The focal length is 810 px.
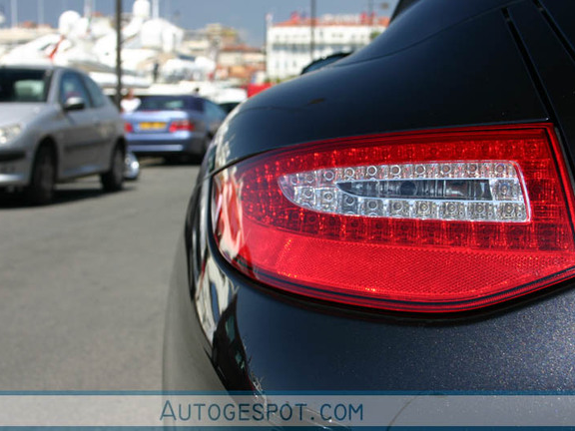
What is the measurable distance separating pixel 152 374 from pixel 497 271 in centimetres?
229

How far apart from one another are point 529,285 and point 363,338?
23cm

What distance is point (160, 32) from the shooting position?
195ft

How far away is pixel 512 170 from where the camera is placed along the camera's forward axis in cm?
110

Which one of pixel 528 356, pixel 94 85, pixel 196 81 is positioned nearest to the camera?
pixel 528 356

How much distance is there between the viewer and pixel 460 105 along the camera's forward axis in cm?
119

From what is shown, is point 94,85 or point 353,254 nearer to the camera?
point 353,254

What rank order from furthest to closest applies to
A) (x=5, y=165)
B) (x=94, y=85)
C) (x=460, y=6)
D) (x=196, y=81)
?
(x=196, y=81), (x=94, y=85), (x=5, y=165), (x=460, y=6)

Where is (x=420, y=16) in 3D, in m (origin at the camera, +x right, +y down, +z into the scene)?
(0.27, -0.40, 1.61)

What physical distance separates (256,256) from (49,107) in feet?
26.6

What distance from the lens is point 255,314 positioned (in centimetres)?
115

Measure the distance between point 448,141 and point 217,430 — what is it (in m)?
0.54

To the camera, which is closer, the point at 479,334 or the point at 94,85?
the point at 479,334

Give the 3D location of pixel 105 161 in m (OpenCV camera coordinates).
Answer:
(-2.28, -0.68, 10.05)

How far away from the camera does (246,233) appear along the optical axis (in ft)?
4.09

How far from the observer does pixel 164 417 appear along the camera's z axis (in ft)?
4.82

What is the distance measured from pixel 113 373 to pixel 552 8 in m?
2.37

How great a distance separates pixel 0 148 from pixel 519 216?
7614 mm

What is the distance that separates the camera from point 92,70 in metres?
45.6

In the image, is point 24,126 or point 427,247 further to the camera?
point 24,126

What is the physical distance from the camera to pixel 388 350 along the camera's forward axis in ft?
3.46

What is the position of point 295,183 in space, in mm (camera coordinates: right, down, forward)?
(13, -49, 1215)

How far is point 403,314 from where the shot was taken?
1.09 meters
